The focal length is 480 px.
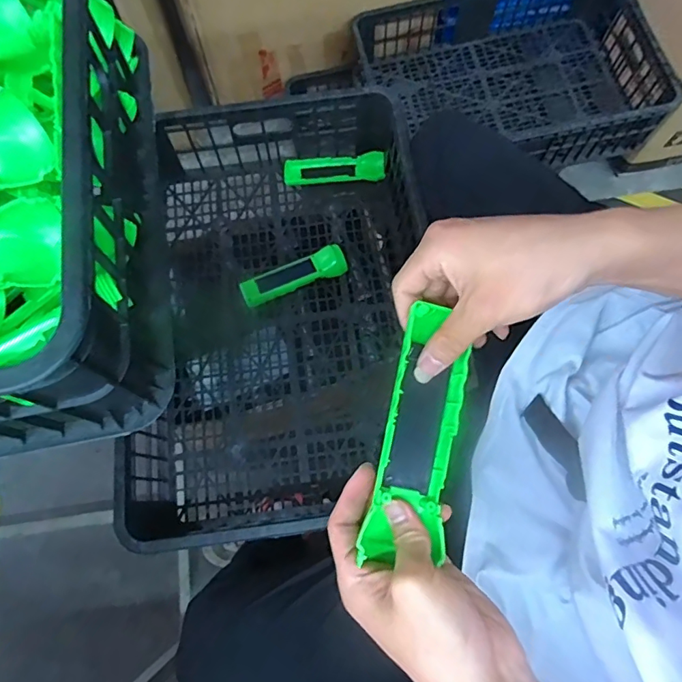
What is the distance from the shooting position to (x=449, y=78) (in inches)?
47.74

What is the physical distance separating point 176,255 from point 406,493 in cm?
61.6

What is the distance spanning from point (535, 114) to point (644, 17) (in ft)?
0.877

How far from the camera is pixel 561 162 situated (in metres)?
1.122

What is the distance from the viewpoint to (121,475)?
0.560 metres

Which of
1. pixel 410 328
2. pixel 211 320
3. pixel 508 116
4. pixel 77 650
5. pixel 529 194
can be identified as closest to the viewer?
pixel 410 328

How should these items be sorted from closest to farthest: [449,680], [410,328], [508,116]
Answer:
1. [449,680]
2. [410,328]
3. [508,116]

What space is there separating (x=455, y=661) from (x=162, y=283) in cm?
31.8

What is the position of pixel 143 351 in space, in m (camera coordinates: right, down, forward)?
(-0.144, 0.008, 0.345)

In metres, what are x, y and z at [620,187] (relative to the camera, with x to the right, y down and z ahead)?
(0.725, -0.399, 1.269)

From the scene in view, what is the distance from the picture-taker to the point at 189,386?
0.722 metres

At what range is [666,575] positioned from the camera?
263 millimetres

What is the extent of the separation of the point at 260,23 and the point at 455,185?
77.8cm

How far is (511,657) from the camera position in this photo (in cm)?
25.1

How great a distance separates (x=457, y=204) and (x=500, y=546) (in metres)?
0.397

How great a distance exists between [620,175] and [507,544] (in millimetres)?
1198

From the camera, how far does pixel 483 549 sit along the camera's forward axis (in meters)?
0.427

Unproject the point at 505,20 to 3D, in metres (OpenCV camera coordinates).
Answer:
(0.414, -0.811, 1.233)

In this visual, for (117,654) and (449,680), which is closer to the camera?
(449,680)

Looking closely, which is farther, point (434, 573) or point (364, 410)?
point (364, 410)

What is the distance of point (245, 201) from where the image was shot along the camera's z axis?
0.812m

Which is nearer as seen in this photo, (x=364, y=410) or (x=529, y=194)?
(x=529, y=194)

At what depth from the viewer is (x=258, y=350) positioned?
737 millimetres
